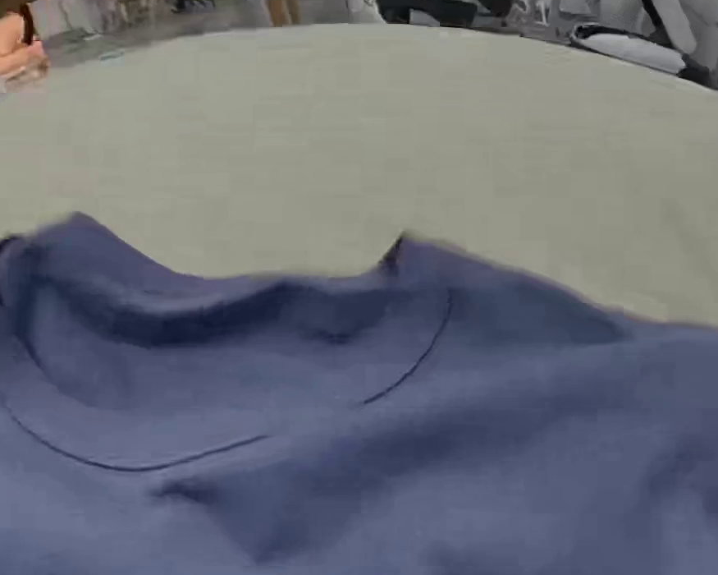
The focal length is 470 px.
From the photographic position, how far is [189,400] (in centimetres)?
16.3

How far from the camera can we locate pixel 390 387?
16.5cm

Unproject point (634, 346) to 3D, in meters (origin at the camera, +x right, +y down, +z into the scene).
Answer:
(0.117, 0.018, 0.177)

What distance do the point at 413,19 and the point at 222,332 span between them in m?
3.525

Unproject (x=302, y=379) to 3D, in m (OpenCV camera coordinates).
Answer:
(-0.021, 0.034, 0.169)

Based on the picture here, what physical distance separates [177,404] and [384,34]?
2.021 ft

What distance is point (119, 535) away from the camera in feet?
0.392

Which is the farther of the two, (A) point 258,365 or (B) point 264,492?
(A) point 258,365

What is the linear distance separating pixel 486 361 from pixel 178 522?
0.410ft

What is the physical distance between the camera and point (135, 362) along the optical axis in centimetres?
17.5

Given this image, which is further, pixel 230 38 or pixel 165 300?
pixel 230 38

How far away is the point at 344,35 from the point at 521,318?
56.7 centimetres

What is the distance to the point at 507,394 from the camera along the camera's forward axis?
159 millimetres

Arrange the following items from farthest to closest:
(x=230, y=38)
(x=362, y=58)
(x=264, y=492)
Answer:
(x=230, y=38) > (x=362, y=58) > (x=264, y=492)

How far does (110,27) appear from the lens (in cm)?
511.3

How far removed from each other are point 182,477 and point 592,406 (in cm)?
15.1

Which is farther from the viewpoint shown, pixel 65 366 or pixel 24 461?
pixel 65 366

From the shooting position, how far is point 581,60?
1.922 feet

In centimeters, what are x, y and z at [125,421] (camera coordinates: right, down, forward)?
(-8.8, 4.7, 15.5)

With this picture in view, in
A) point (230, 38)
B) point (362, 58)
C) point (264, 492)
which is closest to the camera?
point (264, 492)

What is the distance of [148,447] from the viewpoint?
14.6 cm

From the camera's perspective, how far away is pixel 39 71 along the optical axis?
4.071m

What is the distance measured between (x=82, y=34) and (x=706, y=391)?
23.468 ft
